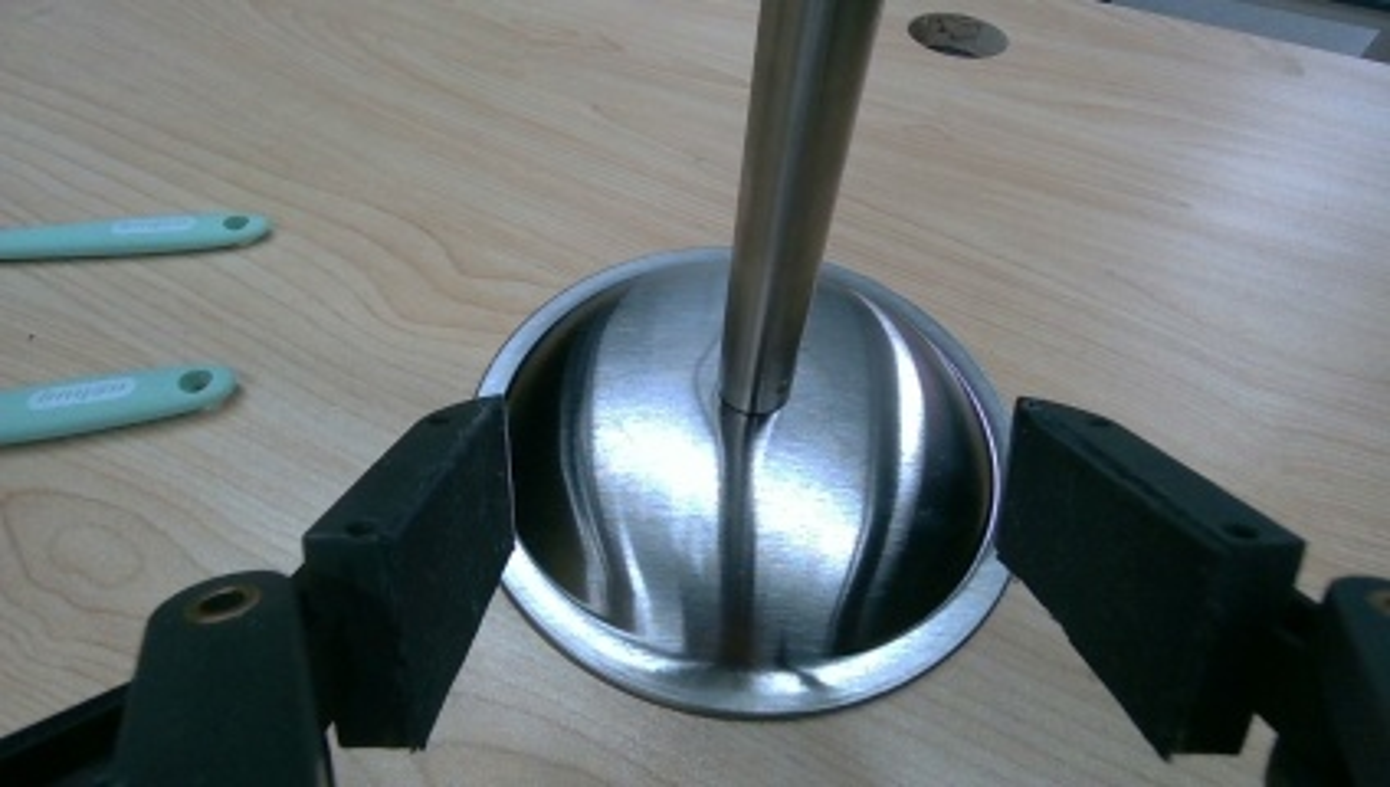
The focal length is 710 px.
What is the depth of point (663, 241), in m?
0.24
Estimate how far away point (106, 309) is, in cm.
21.2
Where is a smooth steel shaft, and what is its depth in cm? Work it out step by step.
Pixel: (785, 234)
Opposite edges: (741, 196), (832, 209)
Span in pixels = sqrt((832 - 741)^2 + (209 - 196)^2) = 92 px
True span: about 1.7 cm
Distance = focal length * true span / span in pixels = 710 * 1.7 / 92 = 13.1 cm
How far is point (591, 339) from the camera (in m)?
0.20
